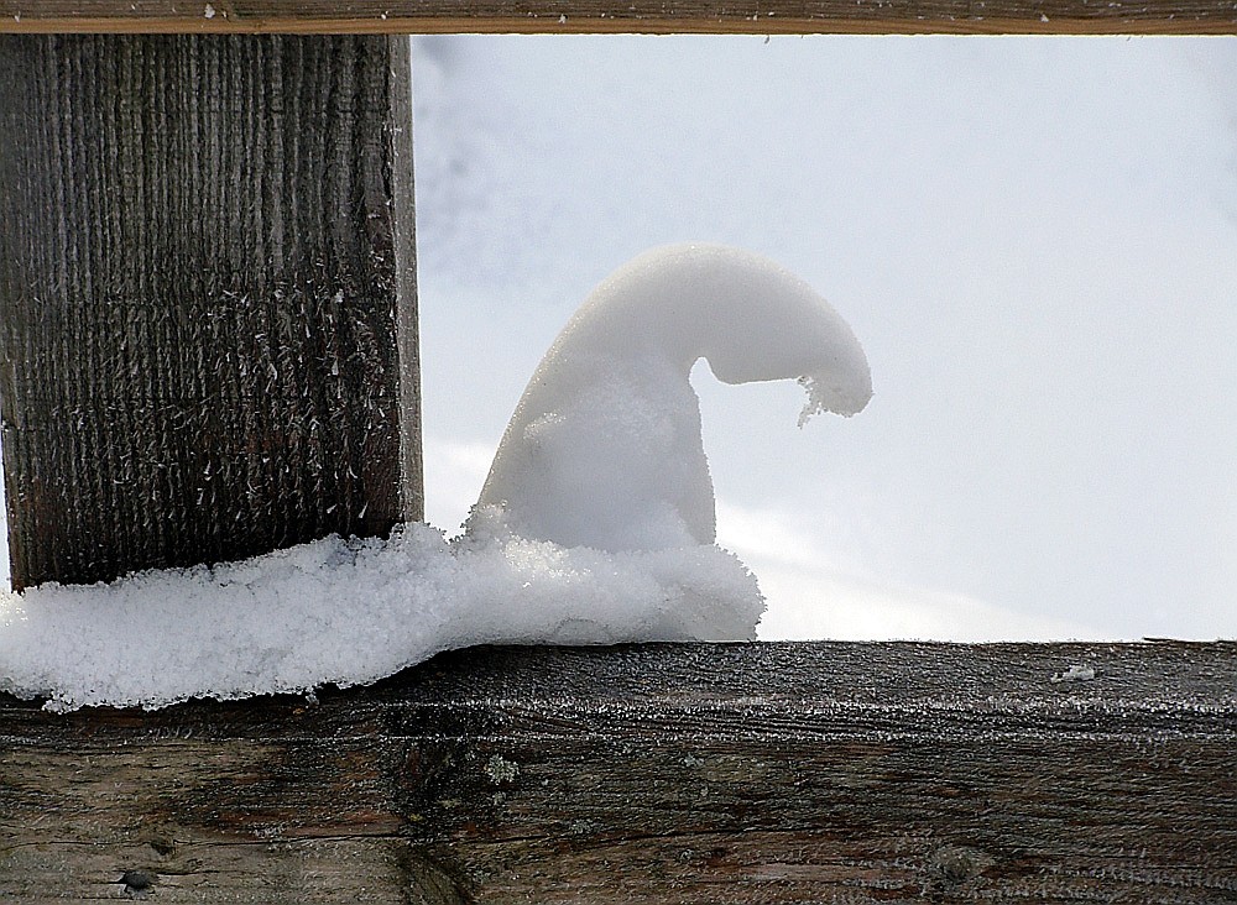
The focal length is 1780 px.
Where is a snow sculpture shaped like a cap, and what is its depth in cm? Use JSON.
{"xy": [645, 396], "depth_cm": 44.9}
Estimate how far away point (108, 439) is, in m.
0.419
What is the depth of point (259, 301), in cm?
41.3
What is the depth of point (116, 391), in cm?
41.6
